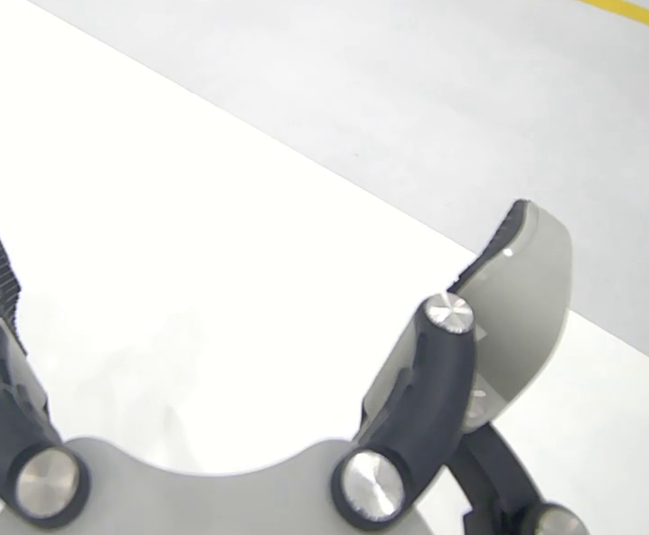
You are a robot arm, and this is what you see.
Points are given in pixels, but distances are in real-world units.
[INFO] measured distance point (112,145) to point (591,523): 438 millimetres
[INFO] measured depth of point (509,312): 88 millimetres
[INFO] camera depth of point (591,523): 291 millimetres
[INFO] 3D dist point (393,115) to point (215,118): 913 millimetres
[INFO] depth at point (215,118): 382 millimetres
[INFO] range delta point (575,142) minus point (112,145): 828 millimetres
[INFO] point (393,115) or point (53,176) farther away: Point (393,115)
